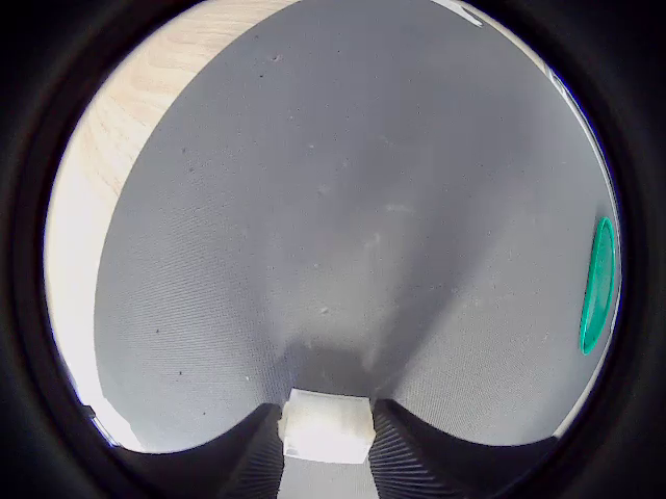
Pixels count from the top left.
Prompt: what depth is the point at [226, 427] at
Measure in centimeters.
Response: 8.4cm

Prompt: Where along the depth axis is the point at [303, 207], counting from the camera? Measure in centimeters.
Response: 7.4cm

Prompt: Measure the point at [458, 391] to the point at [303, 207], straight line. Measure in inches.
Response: 3.1in

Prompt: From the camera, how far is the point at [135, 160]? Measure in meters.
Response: 0.070m

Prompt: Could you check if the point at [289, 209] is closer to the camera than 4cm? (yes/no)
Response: no

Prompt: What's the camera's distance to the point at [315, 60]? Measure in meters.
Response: 0.067m

